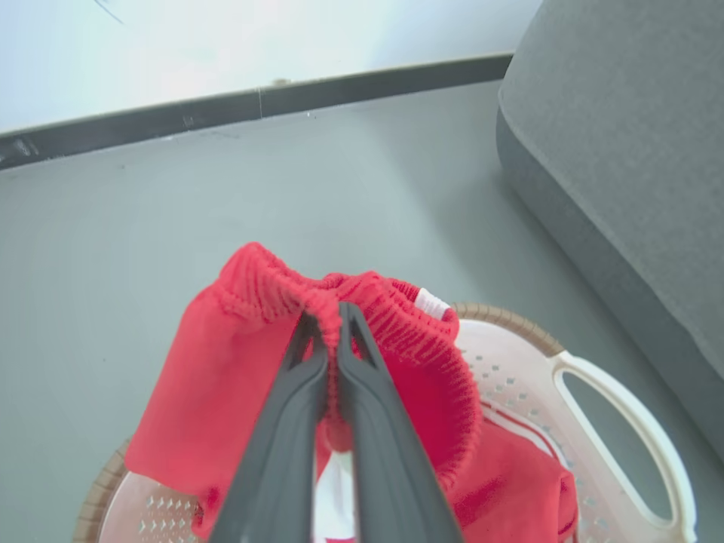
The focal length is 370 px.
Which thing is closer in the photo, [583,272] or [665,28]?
[665,28]

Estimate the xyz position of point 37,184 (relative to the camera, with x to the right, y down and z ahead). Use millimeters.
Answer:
(-436, -119, 455)

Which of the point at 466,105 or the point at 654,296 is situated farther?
the point at 466,105

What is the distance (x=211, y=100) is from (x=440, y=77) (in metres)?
0.40

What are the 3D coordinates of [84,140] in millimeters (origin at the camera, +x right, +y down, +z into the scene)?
(-389, -185, 485)

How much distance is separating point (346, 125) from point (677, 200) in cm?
44.6

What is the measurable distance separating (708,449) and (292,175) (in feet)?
1.97

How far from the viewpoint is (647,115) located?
305 mm

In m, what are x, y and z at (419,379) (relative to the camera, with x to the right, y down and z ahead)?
(0.018, 0.034, 0.116)

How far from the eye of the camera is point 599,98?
0.34 metres

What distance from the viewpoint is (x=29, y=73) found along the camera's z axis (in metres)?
0.40

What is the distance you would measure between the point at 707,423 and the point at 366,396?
43.4 centimetres

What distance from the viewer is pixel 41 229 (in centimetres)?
42.0

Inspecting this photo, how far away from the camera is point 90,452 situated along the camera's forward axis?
1.004 feet

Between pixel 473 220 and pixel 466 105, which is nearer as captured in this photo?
pixel 473 220

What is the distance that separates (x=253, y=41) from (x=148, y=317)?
38.8 centimetres

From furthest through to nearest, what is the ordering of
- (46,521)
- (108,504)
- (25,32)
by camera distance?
(25,32) → (46,521) → (108,504)

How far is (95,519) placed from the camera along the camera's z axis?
156 mm

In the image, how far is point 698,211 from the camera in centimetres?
28.7

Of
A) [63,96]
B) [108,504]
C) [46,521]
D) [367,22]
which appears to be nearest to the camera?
[108,504]

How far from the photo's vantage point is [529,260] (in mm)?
500

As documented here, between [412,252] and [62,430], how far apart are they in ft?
1.39

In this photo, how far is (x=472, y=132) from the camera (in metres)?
0.64
